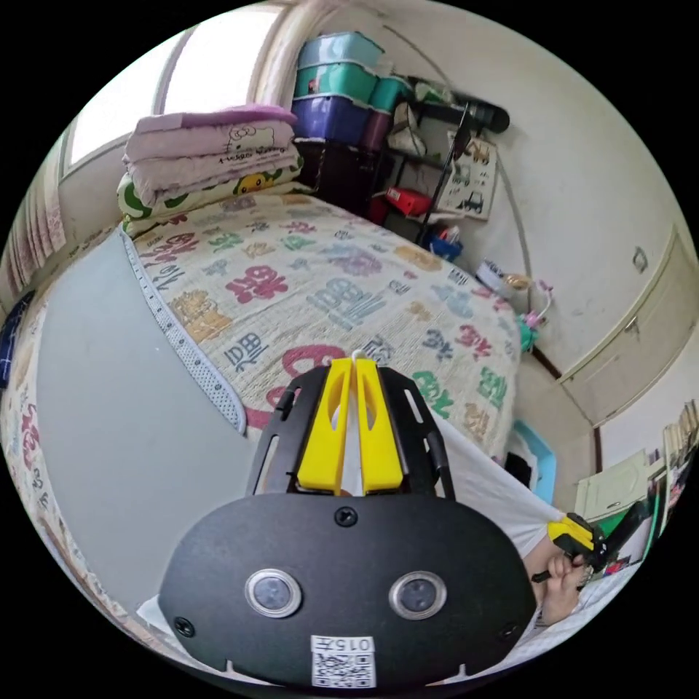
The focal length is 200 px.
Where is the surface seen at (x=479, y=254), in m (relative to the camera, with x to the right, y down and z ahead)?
(1.253, -0.987, 1.617)

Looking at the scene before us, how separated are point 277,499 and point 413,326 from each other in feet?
1.91

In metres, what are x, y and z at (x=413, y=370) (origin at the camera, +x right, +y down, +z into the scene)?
(0.153, 0.038, 0.489)

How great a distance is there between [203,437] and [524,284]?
219.5 cm

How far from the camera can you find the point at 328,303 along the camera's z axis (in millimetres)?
544

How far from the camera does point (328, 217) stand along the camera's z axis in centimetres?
92.1

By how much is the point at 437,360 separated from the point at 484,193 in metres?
1.91

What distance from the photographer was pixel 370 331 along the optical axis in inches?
20.66

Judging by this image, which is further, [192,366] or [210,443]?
[192,366]

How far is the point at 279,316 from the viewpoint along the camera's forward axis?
0.48 meters

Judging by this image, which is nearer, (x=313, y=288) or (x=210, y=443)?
(x=210, y=443)

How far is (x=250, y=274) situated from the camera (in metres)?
0.54

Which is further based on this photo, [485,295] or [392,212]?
[392,212]

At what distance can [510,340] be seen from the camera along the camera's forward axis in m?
0.69

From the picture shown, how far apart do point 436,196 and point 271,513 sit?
2.00 meters

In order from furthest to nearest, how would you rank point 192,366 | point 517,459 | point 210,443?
point 517,459 → point 192,366 → point 210,443

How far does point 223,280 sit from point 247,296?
4.27 inches

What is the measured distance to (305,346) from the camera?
45.2 centimetres

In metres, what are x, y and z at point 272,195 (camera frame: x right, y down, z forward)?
(-0.471, -0.960, 0.946)

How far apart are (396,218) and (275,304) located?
1646mm

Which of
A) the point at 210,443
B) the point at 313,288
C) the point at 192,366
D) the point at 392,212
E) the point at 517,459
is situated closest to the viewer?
the point at 210,443

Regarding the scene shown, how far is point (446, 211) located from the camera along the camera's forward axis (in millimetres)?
1437

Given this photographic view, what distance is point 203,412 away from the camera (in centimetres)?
29.7
